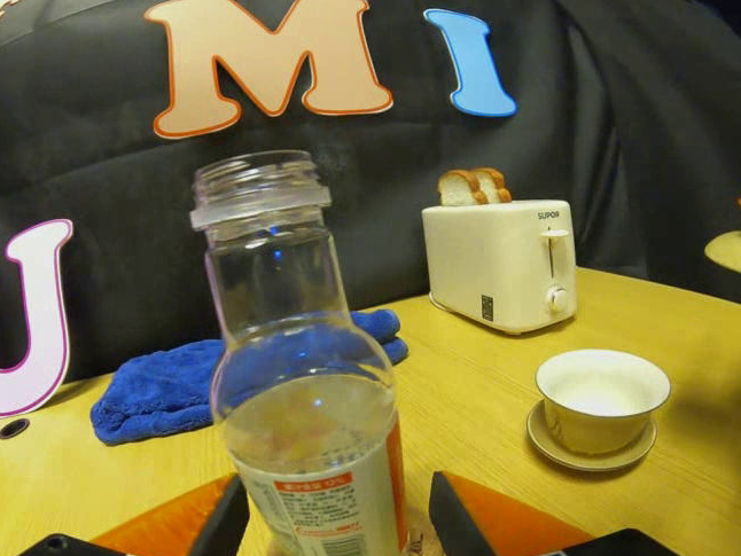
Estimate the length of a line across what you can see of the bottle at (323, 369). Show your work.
Physical size ≈ 5.1 cm
Edge pixels: (213, 381), (389, 362)
Size in the image = sqrt((389 - 213)^2 + (381 - 362)^2) = 177 px
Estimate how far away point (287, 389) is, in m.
0.09
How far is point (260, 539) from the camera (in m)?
0.17
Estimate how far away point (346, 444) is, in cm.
9.5
